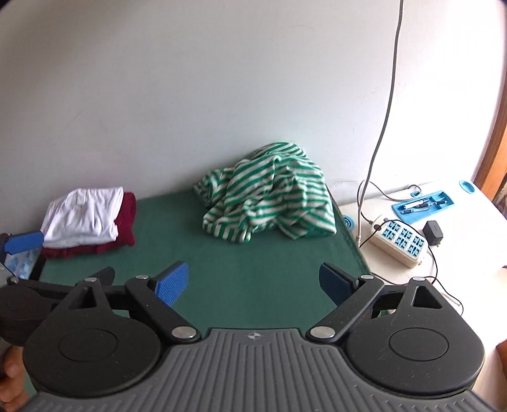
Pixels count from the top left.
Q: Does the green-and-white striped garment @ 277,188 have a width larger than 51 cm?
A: No.
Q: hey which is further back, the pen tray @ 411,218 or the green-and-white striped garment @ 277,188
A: The pen tray.
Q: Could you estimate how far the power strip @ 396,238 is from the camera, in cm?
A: 49.9 cm.
